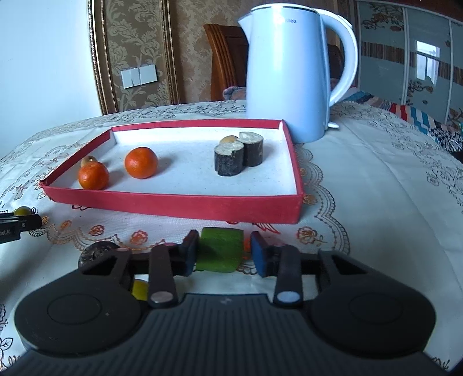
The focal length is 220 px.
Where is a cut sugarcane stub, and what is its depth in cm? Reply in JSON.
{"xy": [229, 154], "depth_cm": 24.1}
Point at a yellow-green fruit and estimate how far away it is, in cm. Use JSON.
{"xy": [140, 286], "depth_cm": 10.8}
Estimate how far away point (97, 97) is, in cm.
83.8
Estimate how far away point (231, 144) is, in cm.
26.1
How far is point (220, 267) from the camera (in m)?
0.132
